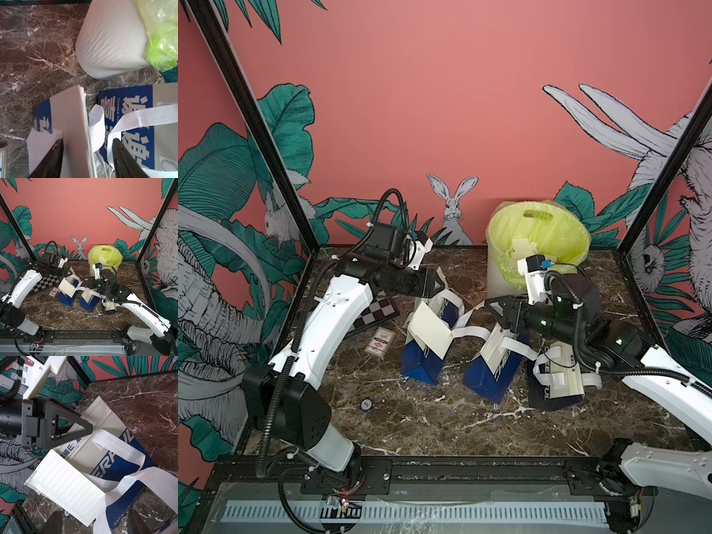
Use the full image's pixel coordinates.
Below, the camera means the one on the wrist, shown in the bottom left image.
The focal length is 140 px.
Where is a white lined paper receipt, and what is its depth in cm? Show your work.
Position in the image: (65, 490)
Opposite edges: (57, 504), (81, 473)
Size in the image = sqrt((81 - 57)**2 + (504 - 473)**2) = 39 px
Physical size ~ 6.9 cm
Depth = focal length * physical size / size in the image = 140 * 6.9 / 39 = 24.8 cm
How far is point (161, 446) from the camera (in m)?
0.415
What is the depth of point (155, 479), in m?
0.155
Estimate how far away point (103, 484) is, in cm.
26.1
